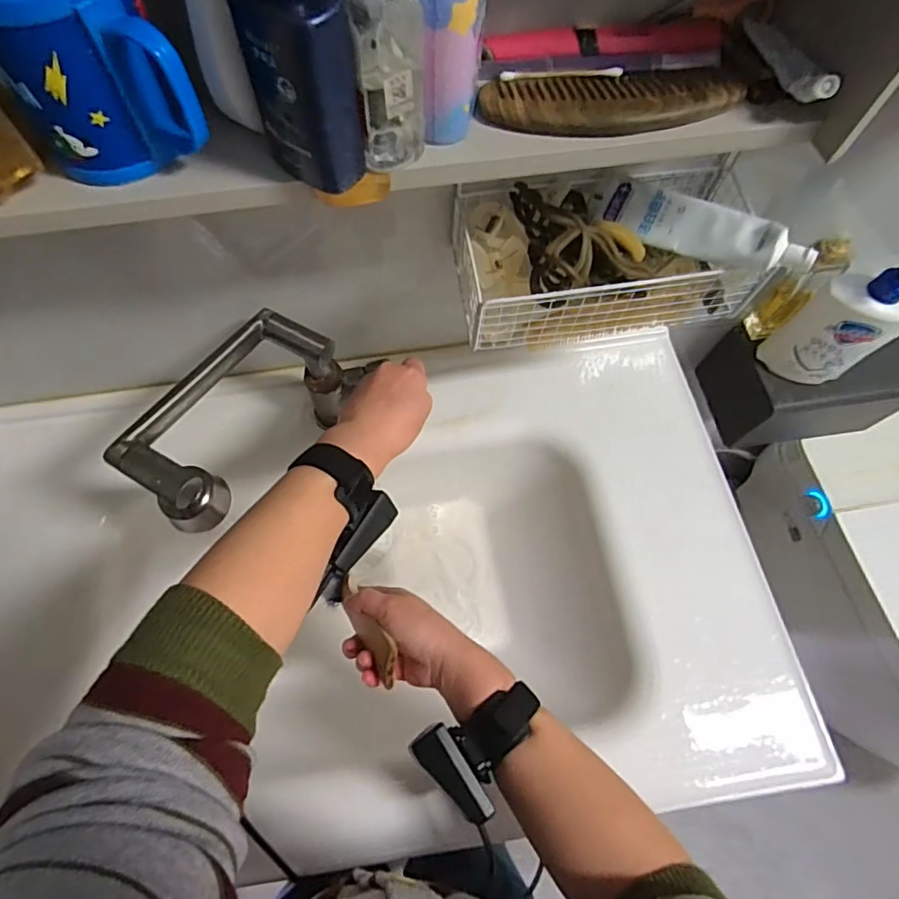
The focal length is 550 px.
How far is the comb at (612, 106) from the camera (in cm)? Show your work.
Edges: (475, 112), (746, 98)
Real size ~ 15.4 cm
Size in pixels = sqrt((746 - 475)**2 + (112 - 98)**2) = 271 px
Distance = focal length * real size / size in pixels = 550 * 15.4 / 271 = 31.3 cm
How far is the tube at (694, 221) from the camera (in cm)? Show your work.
Edges: (599, 198), (813, 263)
Real size ~ 16.8 cm
Size in pixels = sqrt((813 - 599)**2 + (263 - 198)**2) = 224 px
Distance = focal length * real size / size in pixels = 550 * 16.8 / 224 = 41.2 cm
